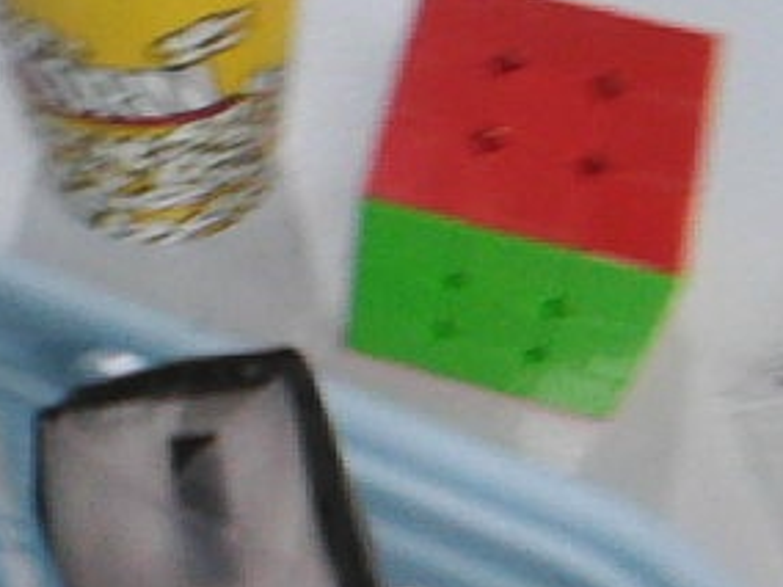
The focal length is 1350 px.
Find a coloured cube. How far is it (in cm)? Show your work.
Pixel: (544, 136)
Edges: (489, 385), (578, 4)
Span in pixels = √((578 − 489)² + (385 − 4)²) = 391 px
Real span ≈ 11.7 cm
Depth = focal length × real span / span in pixels = 1350 × 11.7 / 391 = 40.4 cm
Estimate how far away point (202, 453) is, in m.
0.100
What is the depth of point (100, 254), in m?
0.464
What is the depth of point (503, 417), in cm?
44.1
